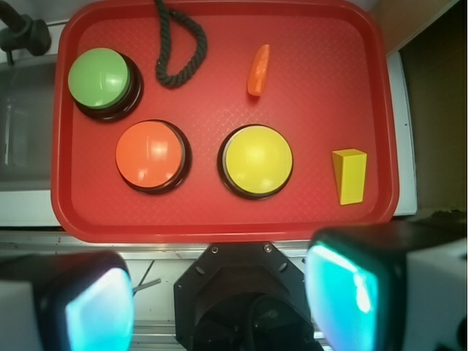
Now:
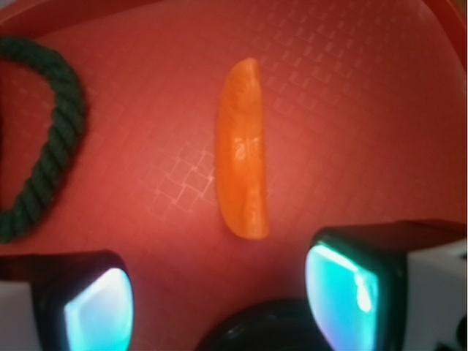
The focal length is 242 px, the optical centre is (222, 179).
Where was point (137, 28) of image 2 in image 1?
[235, 23]
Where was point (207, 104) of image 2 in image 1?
[255, 58]
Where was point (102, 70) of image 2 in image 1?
[218, 36]
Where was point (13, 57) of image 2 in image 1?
[181, 19]
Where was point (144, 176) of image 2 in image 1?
[226, 78]
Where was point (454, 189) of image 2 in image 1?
[345, 115]
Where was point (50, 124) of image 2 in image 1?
[193, 51]
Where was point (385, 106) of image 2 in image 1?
[323, 76]
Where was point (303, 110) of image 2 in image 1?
[290, 70]
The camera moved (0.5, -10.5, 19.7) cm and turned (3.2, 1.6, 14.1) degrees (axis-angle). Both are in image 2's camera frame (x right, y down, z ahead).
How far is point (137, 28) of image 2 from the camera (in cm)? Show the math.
Same point in image 1: (235, 23)
Lens distortion: too large to triangulate
Estimated depth ≈ 12.3 cm
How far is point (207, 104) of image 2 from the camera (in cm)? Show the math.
Same point in image 1: (255, 58)
Lens distortion: small
Without the rotation = (255, 58) rotated by (-3.2, -1.6, -14.1) degrees = (219, 71)
Disparity in y = 71 − 104 = -33 px
Pixels from centre = 71 − 179 = -108 px
Depth = (focal length × move down − pixels from centre × move ahead) / disparity = (242 × (-10.5) − (-108) × 19.7) / (-33) = (-2541 − (-2127.6)) / (-33) = -413.4 / (-33) = 12.5 cm
